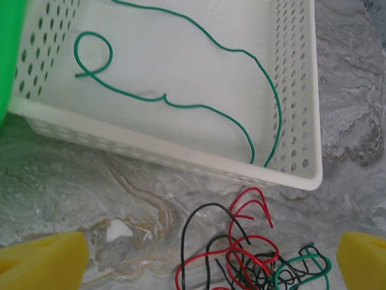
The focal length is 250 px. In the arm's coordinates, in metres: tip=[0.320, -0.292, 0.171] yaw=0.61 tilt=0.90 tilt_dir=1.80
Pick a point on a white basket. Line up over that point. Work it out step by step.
White basket: pixel (173, 158)
Spot straight below the gripper: (137, 247)
Error right in the picture ≈ 0.004 m
Error up in the picture ≈ 0.060 m
Picture right, in the arm's axes = (cos(yaw), sin(yaw)) = (cos(0.61), sin(0.61)) = (0.820, 0.573)
Picture up, in the arm's axes = (-sin(yaw), cos(yaw)) = (-0.573, 0.820)
Move = error right × picture right + error up × picture up = 0.004 × (0.820, 0.573) + 0.060 × (-0.573, 0.820) = (-0.031, 0.051) m
Target = tip + move = (0.320, -0.292) + (-0.031, 0.051) = (0.289, -0.241) m
Length of the move = √((-0.031)² + 0.051²) = 0.060 m
Lined up before the move (within 0.02 m)? 0.060 ≥ 0.02, so no
